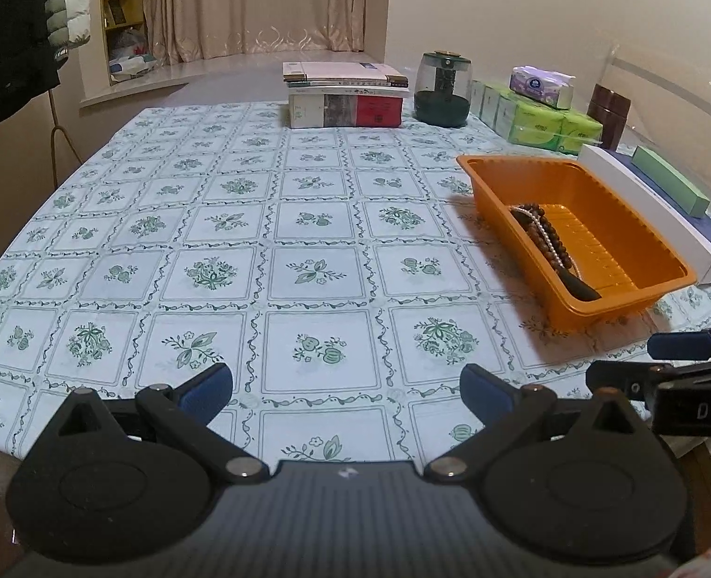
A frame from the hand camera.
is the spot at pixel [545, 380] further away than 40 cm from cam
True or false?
False.
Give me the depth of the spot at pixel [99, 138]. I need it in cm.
126.1 cm.
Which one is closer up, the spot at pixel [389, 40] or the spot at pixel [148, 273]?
The spot at pixel [148, 273].
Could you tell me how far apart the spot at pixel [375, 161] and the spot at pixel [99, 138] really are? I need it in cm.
160.1 cm.
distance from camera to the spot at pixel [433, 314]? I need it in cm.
28.3 cm.
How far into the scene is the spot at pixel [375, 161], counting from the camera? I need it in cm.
49.3 cm.
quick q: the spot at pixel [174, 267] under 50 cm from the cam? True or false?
True.
